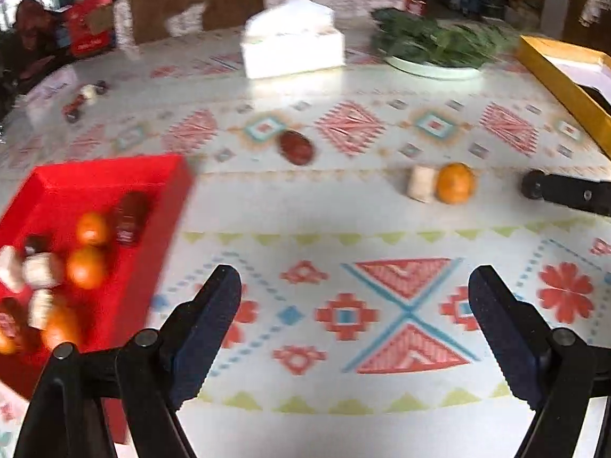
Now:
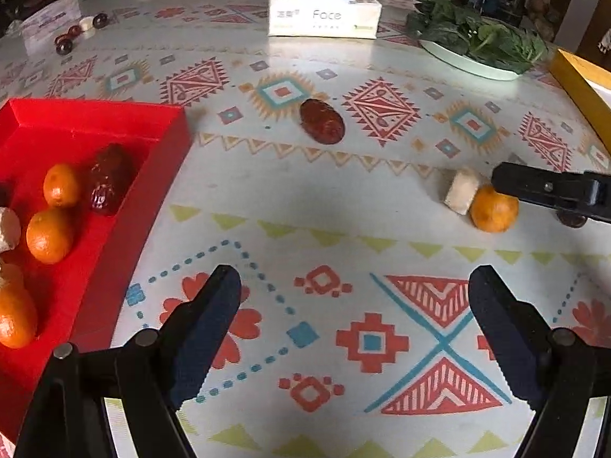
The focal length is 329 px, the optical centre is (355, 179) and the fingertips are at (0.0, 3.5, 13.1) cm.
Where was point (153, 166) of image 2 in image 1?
[164, 204]
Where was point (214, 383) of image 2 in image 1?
[224, 359]
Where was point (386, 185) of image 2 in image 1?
[355, 191]
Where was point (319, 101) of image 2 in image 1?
[294, 131]
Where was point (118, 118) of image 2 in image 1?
[131, 170]
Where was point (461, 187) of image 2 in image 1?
[421, 178]
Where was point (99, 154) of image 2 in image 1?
[119, 201]
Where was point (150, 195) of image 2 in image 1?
[163, 227]
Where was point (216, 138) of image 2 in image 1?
[214, 175]
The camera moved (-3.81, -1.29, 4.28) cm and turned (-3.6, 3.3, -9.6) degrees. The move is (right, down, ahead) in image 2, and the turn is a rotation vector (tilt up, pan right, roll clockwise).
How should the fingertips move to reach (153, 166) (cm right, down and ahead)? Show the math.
Same point in image 1: (164, 204)
Lens distortion: noticeable, but triangulation still works here
With the camera's turn undone = (164, 204) rotated by (3.6, -3.3, 9.6) degrees = (138, 149)
Disparity in y = 149 - 166 = -17 px
Pixels from centre = 149 - 179 = -30 px
Depth = (focal length × move down - pixels from centre × move ahead) / disparity = (329 × (-1.29) - (-30) × 4.28) / (-17) = (-424.41 - (-128.4)) / (-17) = -296.01 / (-17) = 17.4 cm
Right of the camera ≈ -12.4 cm
Down from the camera ≈ -0.8 cm
From the fingertips = (right, down, depth) - fingertips = (-12.4, -0.8, 17.4) - (0.0, 3.5, 13.1) = (-12.4, -4.3, 4.3) cm
If I closed now, would that point be between the fingertips? no
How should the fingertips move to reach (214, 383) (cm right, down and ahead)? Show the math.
Same point in image 1: (224, 359)
Lens distortion: too large to triangulate
Depth ≈ 12.2 cm
Right of the camera ≈ -6.6 cm
Down from the camera ≈ 9.6 cm
From the fingertips = (right, down, depth) - fingertips = (-6.6, 9.6, 12.2) - (0.0, 3.5, 13.1) = (-6.6, 6.1, -0.9) cm
If I closed now, would that point be between the fingertips? no
